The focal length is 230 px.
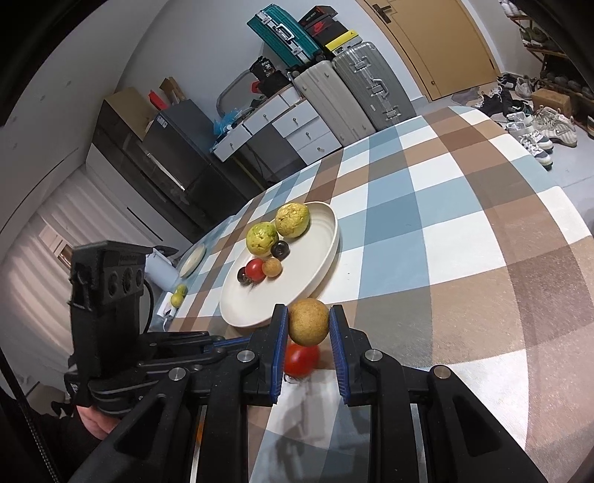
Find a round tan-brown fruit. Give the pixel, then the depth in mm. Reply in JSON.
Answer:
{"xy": [308, 322], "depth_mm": 119}

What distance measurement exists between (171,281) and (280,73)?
5.604 ft

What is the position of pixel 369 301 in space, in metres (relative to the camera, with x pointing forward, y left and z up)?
(0.194, -0.055, -0.039)

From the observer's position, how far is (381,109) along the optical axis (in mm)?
1375

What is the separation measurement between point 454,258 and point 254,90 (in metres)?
2.246

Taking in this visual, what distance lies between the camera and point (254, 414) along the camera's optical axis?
7.07 inches

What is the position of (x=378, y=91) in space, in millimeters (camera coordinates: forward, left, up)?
(1261, -506, 1186)

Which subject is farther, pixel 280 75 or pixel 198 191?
pixel 198 191

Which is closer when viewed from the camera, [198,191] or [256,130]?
[256,130]

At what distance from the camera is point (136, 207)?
2.654 meters

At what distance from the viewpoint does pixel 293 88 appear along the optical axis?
4.609 ft

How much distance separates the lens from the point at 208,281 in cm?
47.9

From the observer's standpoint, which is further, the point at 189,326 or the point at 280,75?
the point at 280,75

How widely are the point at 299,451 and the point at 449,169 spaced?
0.333 metres

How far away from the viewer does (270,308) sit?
271mm

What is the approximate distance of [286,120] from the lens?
1601mm

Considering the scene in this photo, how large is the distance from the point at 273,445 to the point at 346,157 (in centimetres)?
49.7

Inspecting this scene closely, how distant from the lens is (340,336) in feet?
0.303
